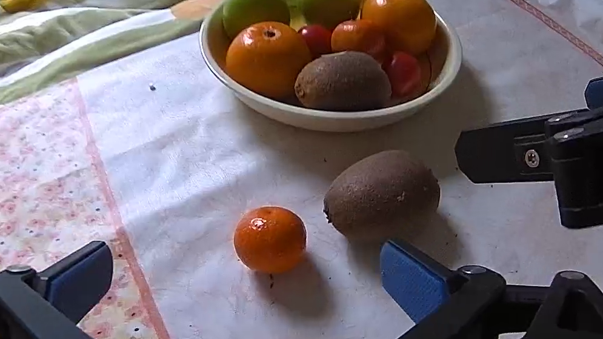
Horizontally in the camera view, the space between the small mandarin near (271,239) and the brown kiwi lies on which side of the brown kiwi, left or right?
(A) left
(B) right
(A) left
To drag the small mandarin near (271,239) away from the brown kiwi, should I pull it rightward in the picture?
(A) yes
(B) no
(B) no
